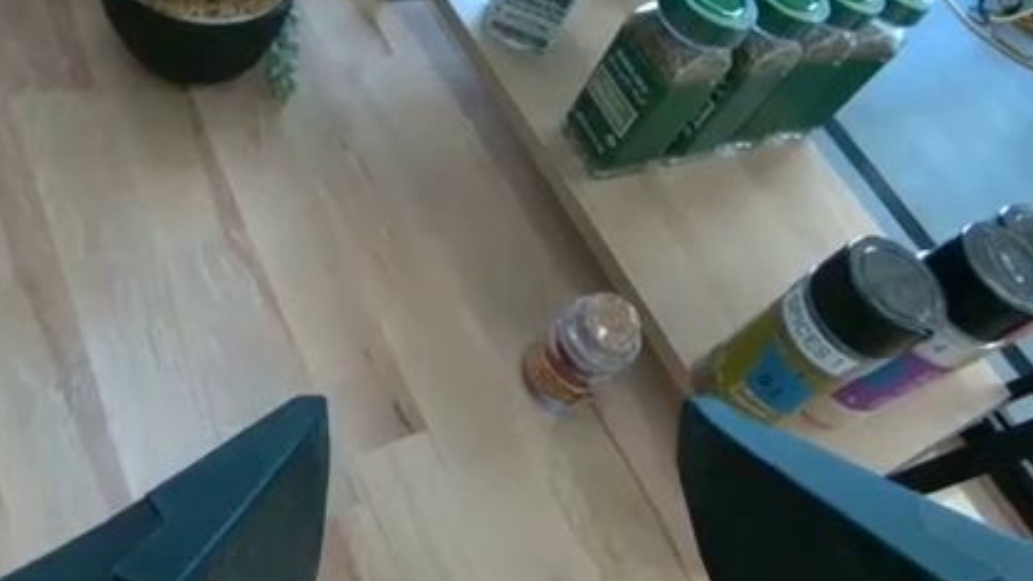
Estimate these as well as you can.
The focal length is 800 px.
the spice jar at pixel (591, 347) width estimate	1.4 inches.
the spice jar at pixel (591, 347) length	2.6 inches.
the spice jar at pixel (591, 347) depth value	14.0 inches.
